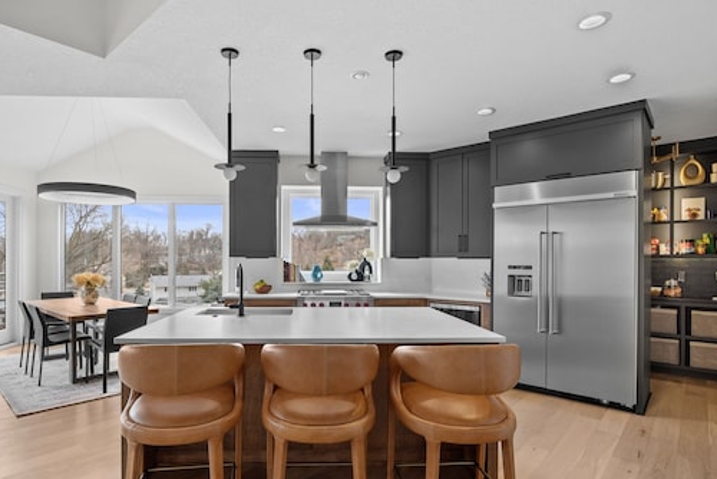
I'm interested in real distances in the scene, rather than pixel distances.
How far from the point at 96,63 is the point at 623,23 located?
3.05m

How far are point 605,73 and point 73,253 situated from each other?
6.98 metres

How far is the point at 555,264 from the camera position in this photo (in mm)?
3971

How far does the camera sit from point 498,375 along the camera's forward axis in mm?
1763

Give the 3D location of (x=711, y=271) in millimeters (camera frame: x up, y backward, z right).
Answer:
(-360, -4951, 3765)

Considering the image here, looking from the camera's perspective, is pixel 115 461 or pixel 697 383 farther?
pixel 697 383

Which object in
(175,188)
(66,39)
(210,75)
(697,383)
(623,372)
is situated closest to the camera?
(66,39)

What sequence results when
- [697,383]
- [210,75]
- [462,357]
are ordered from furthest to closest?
[697,383] → [210,75] → [462,357]

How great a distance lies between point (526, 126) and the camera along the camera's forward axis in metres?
4.23

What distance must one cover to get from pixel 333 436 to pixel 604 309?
117 inches

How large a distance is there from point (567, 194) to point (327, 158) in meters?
2.61

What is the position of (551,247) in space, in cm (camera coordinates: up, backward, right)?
(-8, -399, 170)

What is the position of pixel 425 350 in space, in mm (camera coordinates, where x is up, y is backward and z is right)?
(-467, -1814, 273)

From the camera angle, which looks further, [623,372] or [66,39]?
[623,372]

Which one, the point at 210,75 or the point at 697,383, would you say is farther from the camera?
the point at 697,383

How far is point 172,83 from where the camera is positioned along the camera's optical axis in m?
3.04

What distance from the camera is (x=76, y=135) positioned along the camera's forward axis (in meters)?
5.81

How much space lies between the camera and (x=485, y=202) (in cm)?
490

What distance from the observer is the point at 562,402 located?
383cm

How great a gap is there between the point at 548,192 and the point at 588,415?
189 centimetres

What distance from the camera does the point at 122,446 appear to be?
2.06 metres

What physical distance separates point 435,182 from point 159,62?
3405 millimetres

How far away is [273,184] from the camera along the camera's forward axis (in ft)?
16.7
